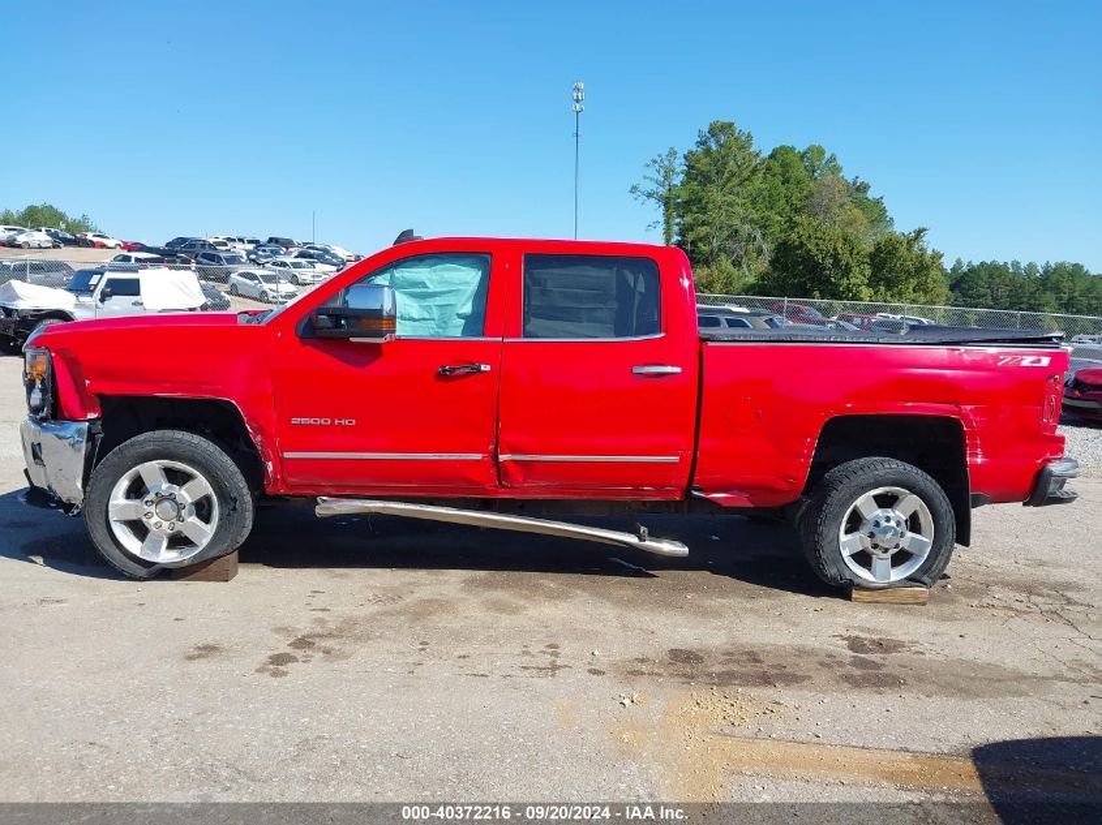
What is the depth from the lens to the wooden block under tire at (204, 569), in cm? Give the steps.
Edges: (170, 578), (238, 557)
True span across the line of sight: about 40.8 cm
Span in pixels = sqrt((238 - 170)^2 + (578 - 557)^2) = 71 px
Focal length: about 920 px
Distance = focal length * true span / span in pixels = 920 * 40.8 / 71 = 528.7 cm
